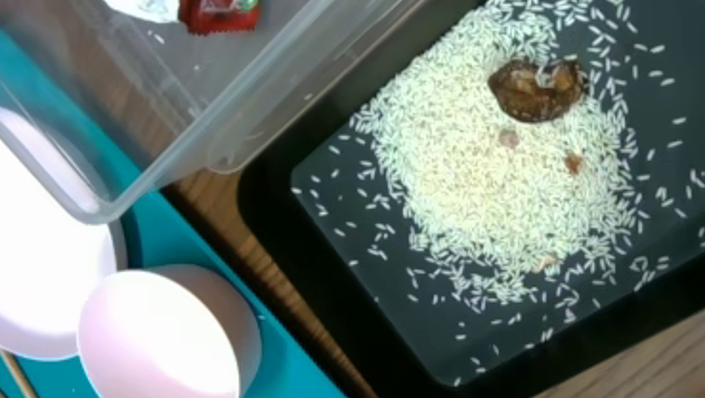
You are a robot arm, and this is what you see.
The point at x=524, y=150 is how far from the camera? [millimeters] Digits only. 314
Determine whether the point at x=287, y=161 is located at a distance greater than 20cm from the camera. yes
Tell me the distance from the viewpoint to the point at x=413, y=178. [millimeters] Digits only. 346
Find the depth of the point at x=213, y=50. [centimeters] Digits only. 37.8
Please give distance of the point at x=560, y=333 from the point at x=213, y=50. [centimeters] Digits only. 25.6
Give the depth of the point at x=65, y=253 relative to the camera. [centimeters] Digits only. 47.2
